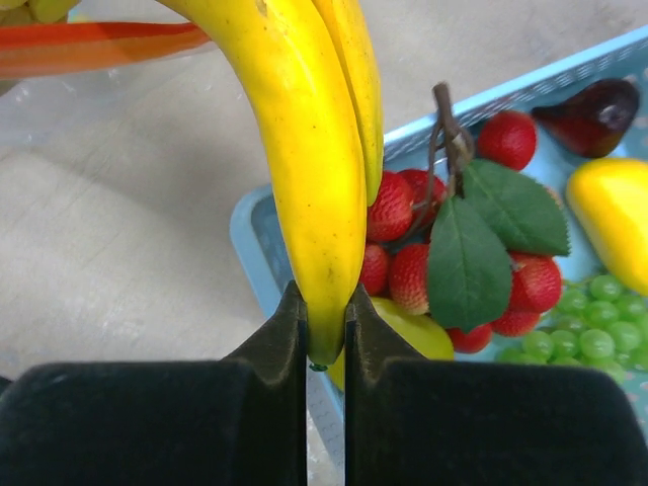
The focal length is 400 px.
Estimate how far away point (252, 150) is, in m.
0.255
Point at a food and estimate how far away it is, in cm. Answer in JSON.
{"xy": [590, 122], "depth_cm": 25.0}
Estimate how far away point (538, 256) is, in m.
0.217
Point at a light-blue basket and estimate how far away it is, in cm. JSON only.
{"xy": [403, 142], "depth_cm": 19.7}
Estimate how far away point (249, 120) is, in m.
0.254
